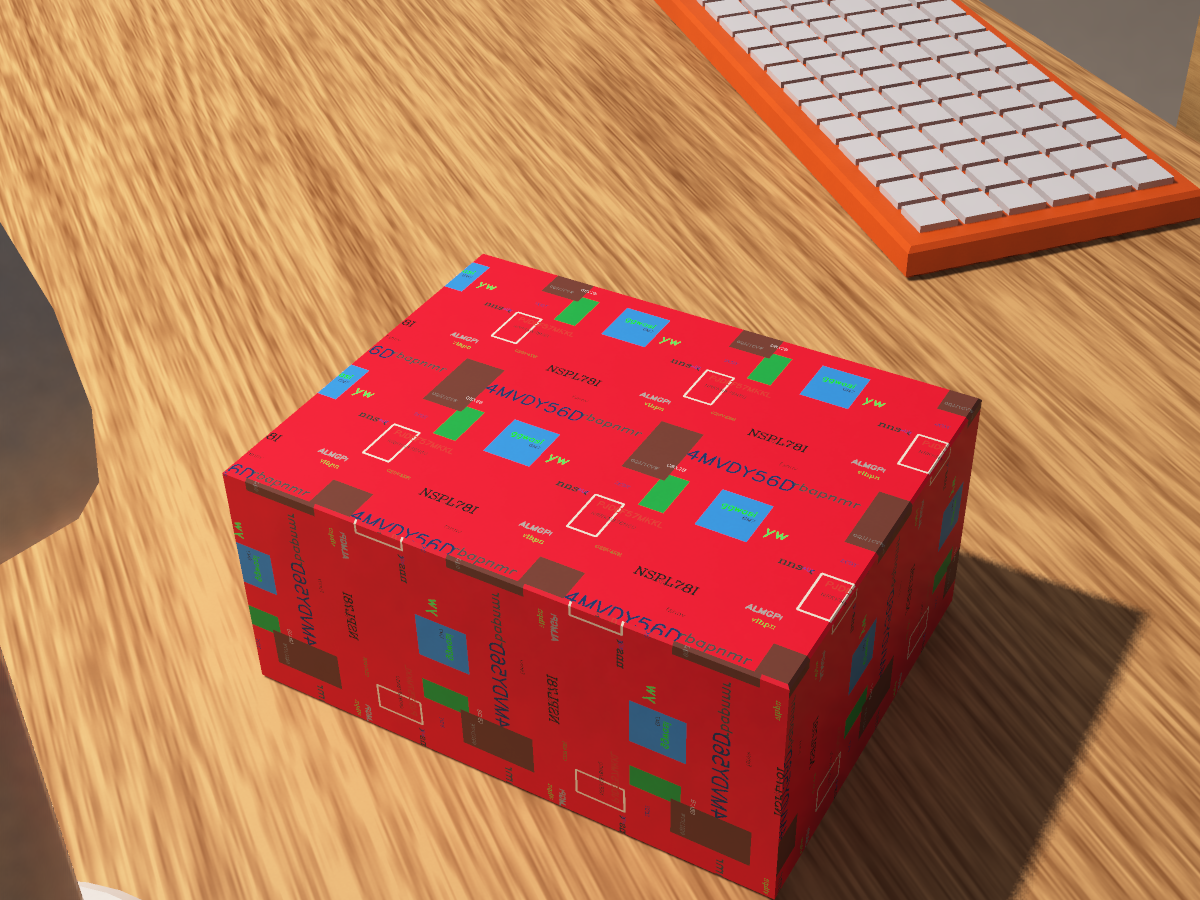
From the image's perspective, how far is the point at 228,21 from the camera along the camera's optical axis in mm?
844

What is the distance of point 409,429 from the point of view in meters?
0.447

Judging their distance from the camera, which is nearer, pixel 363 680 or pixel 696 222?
pixel 363 680

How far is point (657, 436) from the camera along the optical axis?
442mm

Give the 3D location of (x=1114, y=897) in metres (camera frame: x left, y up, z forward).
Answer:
(-0.127, -0.110, 0.414)

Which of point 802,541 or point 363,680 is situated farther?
point 363,680

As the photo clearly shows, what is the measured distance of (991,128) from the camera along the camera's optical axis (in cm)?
70.1

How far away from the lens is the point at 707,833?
41.4 cm

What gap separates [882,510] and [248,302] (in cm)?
30.7

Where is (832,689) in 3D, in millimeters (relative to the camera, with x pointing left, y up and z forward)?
(-56, -57, 404)

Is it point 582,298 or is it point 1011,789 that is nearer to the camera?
point 1011,789

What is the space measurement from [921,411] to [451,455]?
125 millimetres

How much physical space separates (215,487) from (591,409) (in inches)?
6.21

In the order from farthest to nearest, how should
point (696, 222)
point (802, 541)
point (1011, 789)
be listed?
point (696, 222) > point (1011, 789) > point (802, 541)

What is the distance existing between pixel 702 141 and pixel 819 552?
0.365 metres

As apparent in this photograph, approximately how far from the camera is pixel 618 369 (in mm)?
467

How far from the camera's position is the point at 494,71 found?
2.600ft

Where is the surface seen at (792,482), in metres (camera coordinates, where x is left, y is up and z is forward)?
(-0.049, -0.008, 0.426)

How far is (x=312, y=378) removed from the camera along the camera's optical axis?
0.596 metres

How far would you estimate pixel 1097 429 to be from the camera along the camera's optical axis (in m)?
0.565

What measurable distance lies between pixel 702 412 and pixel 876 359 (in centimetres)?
16.7

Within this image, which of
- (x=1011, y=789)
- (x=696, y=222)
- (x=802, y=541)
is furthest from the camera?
(x=696, y=222)

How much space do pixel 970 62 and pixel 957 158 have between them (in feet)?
0.301
